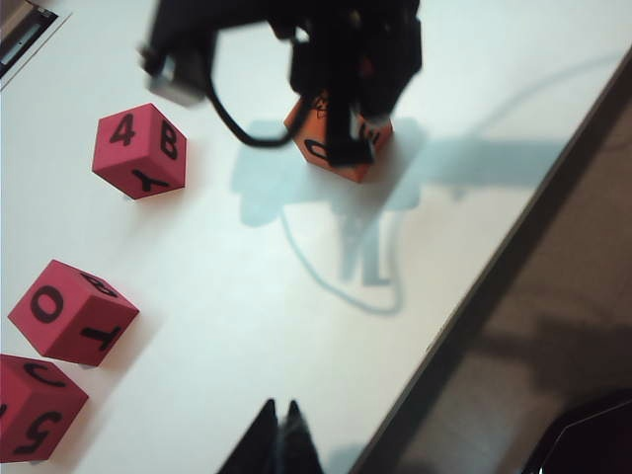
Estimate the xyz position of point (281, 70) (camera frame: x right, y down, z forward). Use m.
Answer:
(-0.038, -0.149, 0.398)

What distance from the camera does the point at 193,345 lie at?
0.322 meters

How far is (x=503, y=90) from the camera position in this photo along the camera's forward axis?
326 millimetres

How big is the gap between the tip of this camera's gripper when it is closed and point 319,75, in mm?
128

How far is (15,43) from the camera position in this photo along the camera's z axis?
543 mm

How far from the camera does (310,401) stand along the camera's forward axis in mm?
283

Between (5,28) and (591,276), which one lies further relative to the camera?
(591,276)

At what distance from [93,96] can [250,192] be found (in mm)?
231

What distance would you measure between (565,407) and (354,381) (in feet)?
2.590

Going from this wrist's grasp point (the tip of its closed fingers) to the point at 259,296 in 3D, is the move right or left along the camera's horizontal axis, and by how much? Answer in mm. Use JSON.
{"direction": "left", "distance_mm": 38}

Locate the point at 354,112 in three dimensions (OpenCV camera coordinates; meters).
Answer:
(0.011, -0.047, 0.167)

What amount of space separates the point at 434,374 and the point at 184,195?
2.534ft

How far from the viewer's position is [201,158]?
0.387 meters

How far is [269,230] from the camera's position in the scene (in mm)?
340

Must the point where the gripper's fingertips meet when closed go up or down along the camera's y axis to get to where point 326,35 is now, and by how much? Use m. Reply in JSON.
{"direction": "up", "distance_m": 0.118}

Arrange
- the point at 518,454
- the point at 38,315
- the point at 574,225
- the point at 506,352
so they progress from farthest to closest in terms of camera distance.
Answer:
1. the point at 574,225
2. the point at 506,352
3. the point at 518,454
4. the point at 38,315

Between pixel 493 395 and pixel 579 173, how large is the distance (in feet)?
1.820

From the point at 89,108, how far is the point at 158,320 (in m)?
0.252

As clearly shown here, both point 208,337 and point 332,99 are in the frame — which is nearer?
point 332,99

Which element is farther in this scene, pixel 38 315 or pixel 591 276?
pixel 591 276

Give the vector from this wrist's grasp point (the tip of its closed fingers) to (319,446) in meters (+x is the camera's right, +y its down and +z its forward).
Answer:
(0.006, 0.088, 0.177)

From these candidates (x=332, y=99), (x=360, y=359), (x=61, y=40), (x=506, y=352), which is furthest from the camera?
(x=506, y=352)

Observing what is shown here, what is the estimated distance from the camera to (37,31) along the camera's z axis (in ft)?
1.766

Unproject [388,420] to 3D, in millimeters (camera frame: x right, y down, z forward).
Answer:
(39, 110, 271)

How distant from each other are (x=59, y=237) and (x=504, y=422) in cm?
86.0

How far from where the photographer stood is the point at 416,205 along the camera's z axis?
1.025ft

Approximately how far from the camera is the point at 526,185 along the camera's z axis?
0.295 m
